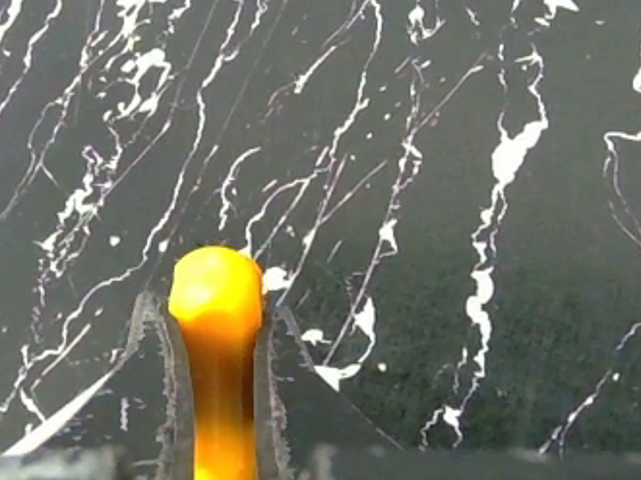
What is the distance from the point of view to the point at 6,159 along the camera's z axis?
0.38 meters

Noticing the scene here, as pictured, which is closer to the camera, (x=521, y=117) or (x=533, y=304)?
(x=533, y=304)

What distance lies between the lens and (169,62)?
1.210 ft

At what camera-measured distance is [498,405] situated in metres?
0.24

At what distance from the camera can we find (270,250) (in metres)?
0.30

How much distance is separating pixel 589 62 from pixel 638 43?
0.68 inches

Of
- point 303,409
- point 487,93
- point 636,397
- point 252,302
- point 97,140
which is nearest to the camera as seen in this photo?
point 303,409

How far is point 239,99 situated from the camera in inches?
13.41

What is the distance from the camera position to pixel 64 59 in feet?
1.32

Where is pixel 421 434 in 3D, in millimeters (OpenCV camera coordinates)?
(31, 61, 244)

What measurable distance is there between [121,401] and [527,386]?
0.17 meters

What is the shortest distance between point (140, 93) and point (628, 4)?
0.22 m

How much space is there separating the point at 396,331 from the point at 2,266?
193mm

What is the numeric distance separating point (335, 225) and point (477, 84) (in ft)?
0.26

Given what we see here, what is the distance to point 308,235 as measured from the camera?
0.29 meters

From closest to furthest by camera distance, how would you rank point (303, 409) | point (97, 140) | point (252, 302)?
point (303, 409)
point (252, 302)
point (97, 140)

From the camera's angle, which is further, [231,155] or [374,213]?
[231,155]

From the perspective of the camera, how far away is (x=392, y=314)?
0.873 feet

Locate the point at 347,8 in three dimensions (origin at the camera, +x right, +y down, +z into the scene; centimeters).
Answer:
(1.2, -10.4, 34.3)

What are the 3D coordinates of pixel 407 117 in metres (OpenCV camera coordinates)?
(0.034, -0.049, 0.303)

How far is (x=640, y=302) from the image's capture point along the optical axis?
0.790 ft

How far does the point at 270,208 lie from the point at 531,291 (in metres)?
0.11

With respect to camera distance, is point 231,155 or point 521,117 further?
point 231,155
